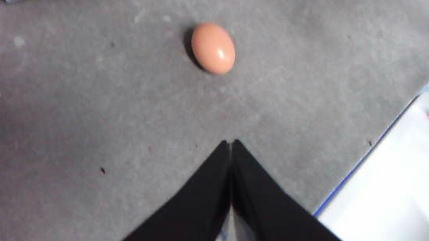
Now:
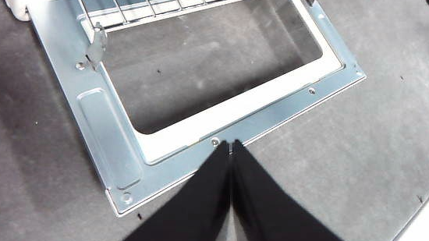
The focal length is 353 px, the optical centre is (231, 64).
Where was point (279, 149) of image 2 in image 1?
[233, 106]
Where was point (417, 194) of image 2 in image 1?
[367, 138]
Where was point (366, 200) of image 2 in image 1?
[317, 145]
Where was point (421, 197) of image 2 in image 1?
[371, 141]
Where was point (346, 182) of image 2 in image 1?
[298, 131]
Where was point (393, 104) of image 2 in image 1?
[341, 61]
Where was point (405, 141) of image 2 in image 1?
[353, 93]
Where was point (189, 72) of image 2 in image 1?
[142, 44]
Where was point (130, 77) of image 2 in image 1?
[85, 51]
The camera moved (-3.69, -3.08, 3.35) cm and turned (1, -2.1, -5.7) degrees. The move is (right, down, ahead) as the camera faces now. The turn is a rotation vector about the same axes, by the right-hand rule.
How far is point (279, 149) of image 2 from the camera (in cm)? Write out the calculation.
Match in image 1: (233, 106)
Lens distortion: small
Corrected for the turn = (233, 106) rotated by (-1, 2.1, 5.7) degrees = (241, 113)
Shift in x = 241 - 279 = -38 px
Pixels from centre = 241 - 231 = 10 px
Depth = (focal length * move right - pixels from centre * move ahead) / shift = (353 * (-3.69) - 10 * 3.35) / (-38) = (-1302.57 - 33.5) / (-38) = -1336.07 / (-38) = 35.2 cm
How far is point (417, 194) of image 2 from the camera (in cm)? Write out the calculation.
Match in image 1: (367, 138)
Lens distortion: small
Corrected for the turn = (367, 138) rotated by (-1, 2.1, 5.7) degrees = (374, 160)
Shift in x = 374 - 417 = -43 px
Pixels from centre = 374 - 231 = 143 px
Depth = (focal length * move right - pixels from centre * move ahead) / shift = (353 * (-3.69) - 143 * 3.35) / (-43) = (-1302.57 - 479.05) / (-43) = -1781.62 / (-43) = 41.4 cm
